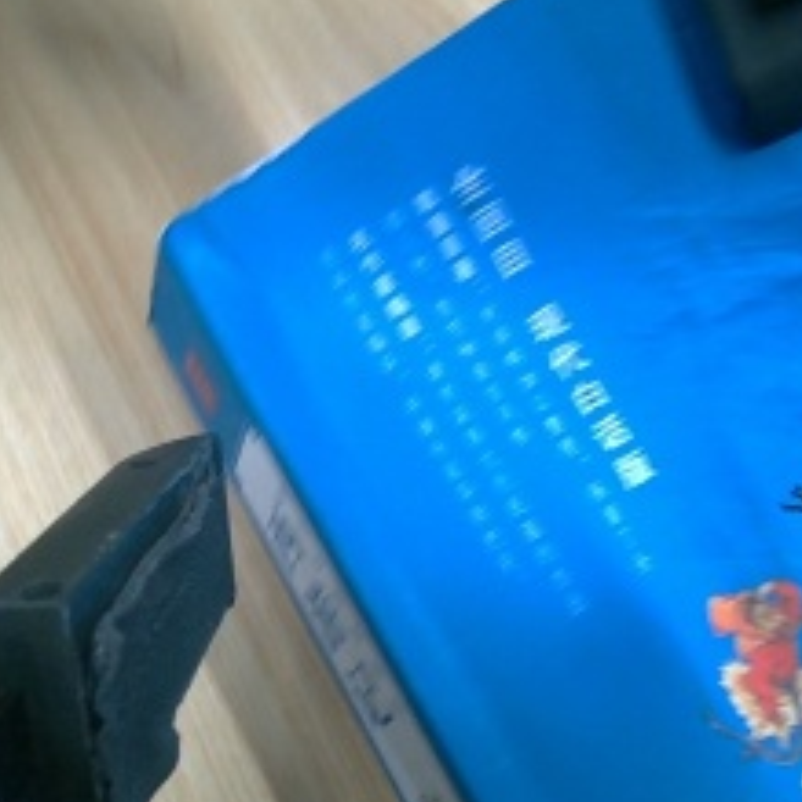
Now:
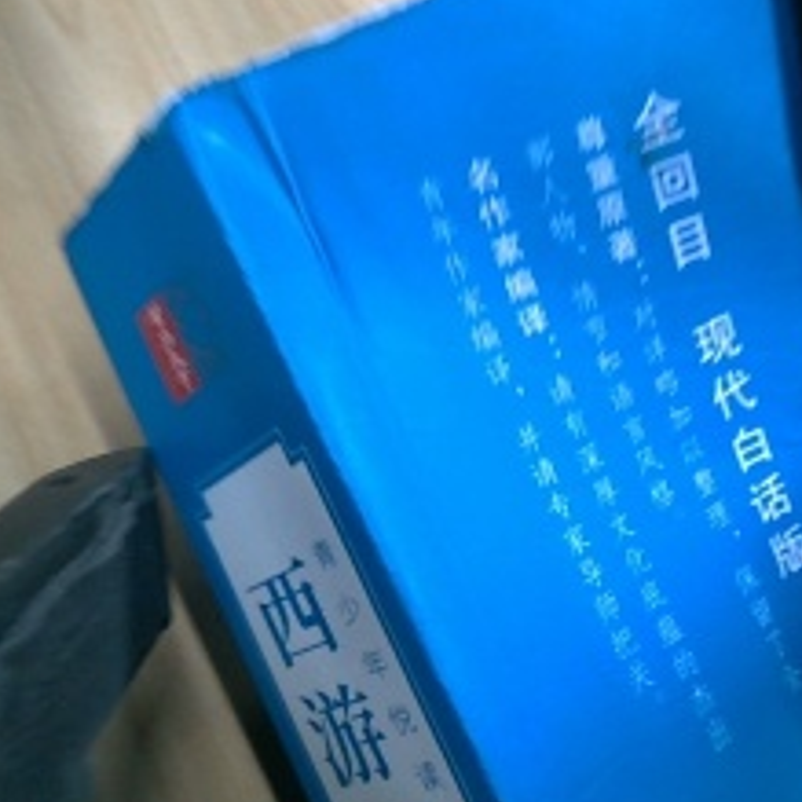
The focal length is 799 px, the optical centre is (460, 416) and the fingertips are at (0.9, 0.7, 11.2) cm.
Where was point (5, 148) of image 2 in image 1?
[130, 201]
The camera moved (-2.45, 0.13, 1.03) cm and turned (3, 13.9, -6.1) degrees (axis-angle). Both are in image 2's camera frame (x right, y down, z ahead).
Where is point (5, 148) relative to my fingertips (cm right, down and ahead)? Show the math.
In image 1: (130, 201)
Lens distortion: small
With the camera's turn undone = (130, 201) rotated by (-3, -13.9, 6.1) degrees = (-92, 169)
Disparity in x = -92 - 5 = -97 px
Pixels from centre = -92 - 460 = -552 px
Depth = (focal length · move right - pixels from centre · move ahead) / disparity = (799 · (-2.45) - (-552) · 1.03) / (-97) = (-1957.55 - (-568.56)) / (-97) = -1388.99 / (-97) = 14.3 cm
Right of the camera = (x - centre x) · depth / focal length = (5 - 460) · 14.3 / 799 = -8.1 cm
Down from the camera = (y - centre y) · depth / focal length = (148 - 416) · 14.3 / 799 = -4.8 cm
Offset = (right, down, depth) - fingertips = (-8.1, -4.8, 14.3) - (0.9, 0.7, 11.2) = (-9.0, -5.5, 3.1) cm
Between the fingers? no
